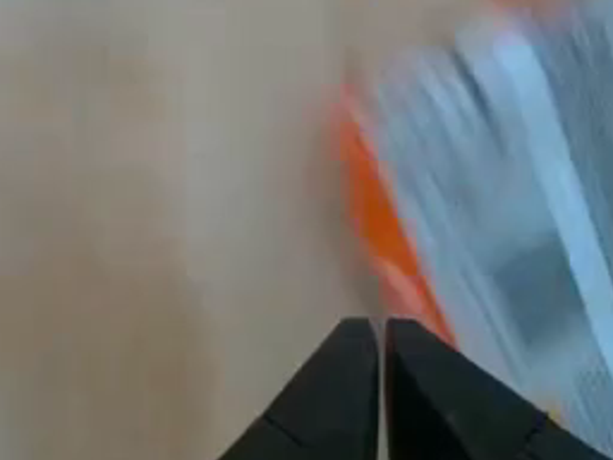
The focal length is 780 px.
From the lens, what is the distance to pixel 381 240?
0.643ft

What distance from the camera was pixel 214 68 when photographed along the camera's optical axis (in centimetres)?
20.4

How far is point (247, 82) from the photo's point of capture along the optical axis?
207 mm

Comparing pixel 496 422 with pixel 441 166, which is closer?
pixel 496 422

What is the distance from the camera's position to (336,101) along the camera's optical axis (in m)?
0.215

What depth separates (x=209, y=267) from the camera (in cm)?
20.3

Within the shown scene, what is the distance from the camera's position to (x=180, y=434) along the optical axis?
200 millimetres

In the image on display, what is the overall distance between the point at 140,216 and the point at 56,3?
5.7 cm

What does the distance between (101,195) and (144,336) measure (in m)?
0.037

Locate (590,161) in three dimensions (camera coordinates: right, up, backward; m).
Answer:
(0.076, 0.018, -0.208)

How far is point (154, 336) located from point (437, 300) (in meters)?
0.072

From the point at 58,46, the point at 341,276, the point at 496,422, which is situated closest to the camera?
the point at 496,422

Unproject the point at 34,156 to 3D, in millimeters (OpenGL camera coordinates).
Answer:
(-66, 18, -189)

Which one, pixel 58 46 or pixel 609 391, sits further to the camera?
pixel 609 391

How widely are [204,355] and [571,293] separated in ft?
0.325

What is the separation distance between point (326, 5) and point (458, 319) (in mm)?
93

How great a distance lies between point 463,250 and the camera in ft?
0.651

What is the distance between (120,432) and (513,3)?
167 millimetres

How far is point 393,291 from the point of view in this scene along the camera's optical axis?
0.644 ft

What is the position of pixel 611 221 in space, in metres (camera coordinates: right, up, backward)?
(0.083, 0.002, -0.211)

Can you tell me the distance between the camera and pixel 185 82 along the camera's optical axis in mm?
201

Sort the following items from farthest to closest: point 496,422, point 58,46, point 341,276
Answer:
1. point 341,276
2. point 58,46
3. point 496,422

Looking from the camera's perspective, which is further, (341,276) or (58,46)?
(341,276)
